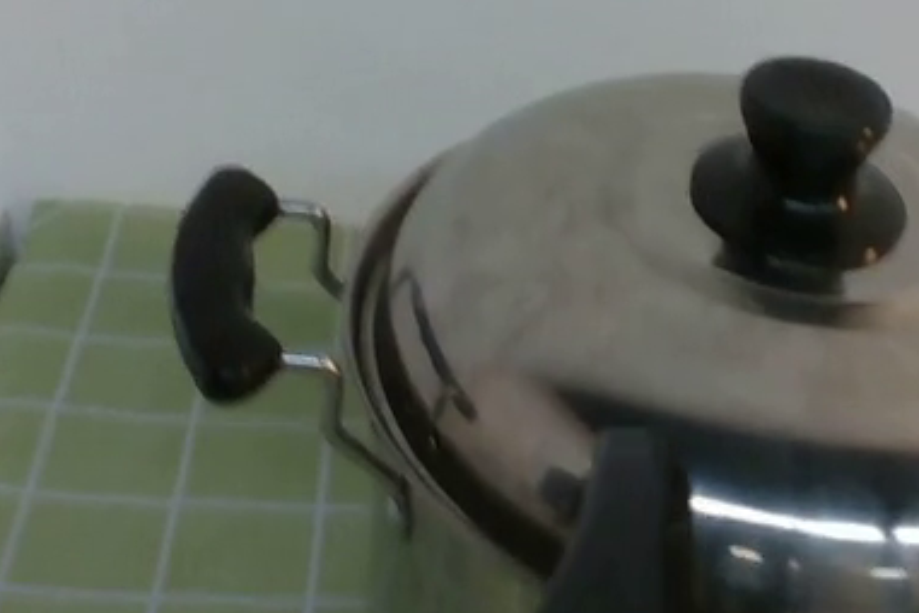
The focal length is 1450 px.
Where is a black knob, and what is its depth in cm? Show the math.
Position in the image: (814, 117)
Edges: (746, 130), (888, 130)
Size in the image = 888 - 746 = 142 px
True size ≈ 3.4 cm
Distance from the camera = focal length × true size / size in the image = 1450 × 3.4 / 142 = 34.7 cm
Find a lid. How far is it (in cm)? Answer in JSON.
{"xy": [905, 380], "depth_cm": 33.3}
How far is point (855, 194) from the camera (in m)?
0.361
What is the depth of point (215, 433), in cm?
52.3
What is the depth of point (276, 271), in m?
0.608
